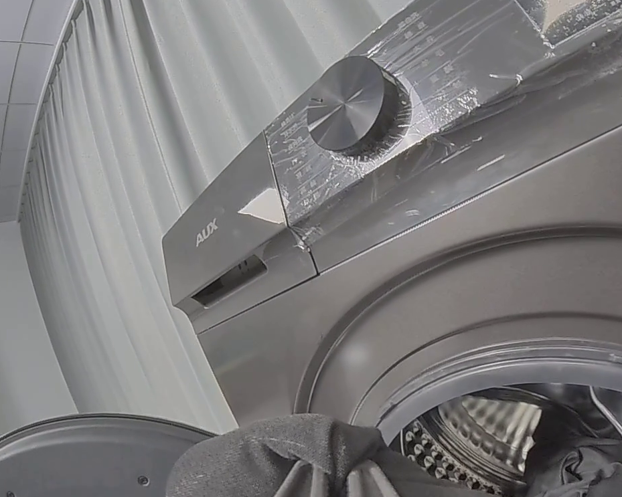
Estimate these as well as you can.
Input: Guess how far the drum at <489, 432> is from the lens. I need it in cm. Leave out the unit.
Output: 48
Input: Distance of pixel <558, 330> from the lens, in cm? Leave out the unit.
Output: 16
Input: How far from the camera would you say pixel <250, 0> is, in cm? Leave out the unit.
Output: 91
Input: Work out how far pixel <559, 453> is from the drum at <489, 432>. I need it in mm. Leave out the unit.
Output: 133
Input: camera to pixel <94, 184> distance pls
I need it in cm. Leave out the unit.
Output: 172
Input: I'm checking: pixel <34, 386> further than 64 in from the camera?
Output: Yes
